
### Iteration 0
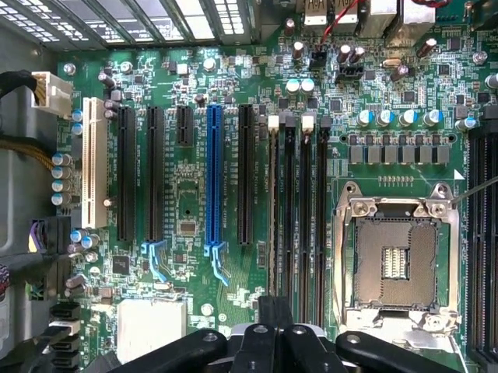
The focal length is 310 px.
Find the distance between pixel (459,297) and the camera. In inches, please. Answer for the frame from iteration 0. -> 7.5 in

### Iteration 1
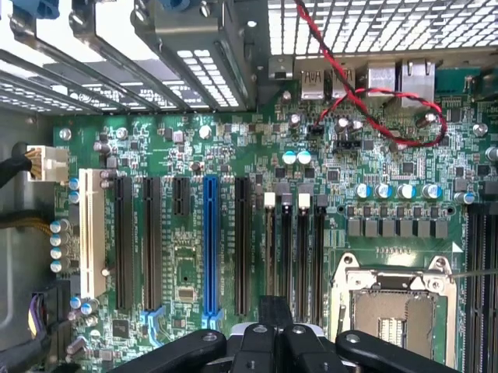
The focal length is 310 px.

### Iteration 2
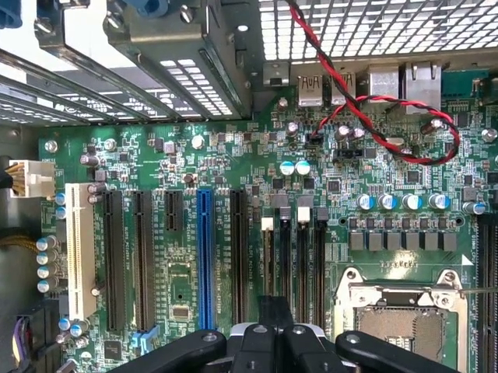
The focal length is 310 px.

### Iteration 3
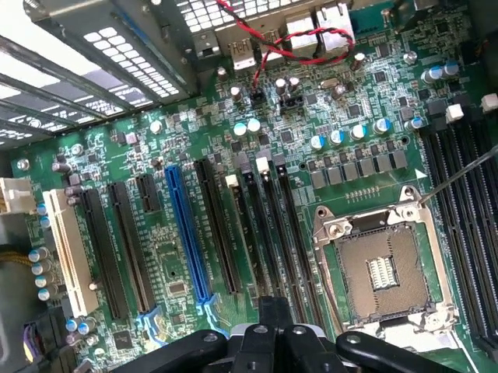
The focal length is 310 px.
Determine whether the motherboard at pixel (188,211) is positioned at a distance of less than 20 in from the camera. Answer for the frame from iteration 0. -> yes
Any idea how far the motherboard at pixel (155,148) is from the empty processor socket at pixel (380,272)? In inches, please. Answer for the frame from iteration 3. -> 6.7 in
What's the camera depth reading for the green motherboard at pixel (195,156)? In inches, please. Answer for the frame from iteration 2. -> 7.6 in
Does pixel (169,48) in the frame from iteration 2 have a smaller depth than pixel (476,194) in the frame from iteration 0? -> yes
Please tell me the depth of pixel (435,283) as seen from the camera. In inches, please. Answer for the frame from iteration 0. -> 7.5 in
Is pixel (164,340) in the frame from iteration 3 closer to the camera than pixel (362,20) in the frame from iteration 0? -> no
